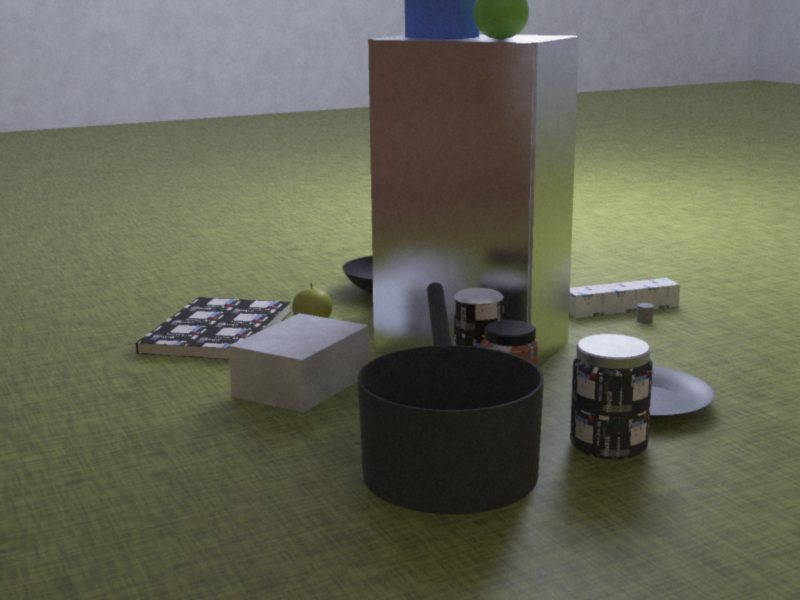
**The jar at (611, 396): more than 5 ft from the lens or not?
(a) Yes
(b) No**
(b)

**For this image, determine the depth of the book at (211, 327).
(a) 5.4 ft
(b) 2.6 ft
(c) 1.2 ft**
(a)

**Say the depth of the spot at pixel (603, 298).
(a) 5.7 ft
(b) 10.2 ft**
(a)

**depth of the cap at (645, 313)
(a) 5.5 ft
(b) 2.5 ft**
(a)

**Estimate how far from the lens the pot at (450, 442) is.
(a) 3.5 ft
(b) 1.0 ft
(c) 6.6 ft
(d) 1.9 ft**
(a)

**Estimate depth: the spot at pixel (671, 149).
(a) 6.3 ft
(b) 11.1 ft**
(b)

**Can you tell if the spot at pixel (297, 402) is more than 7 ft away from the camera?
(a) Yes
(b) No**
(b)

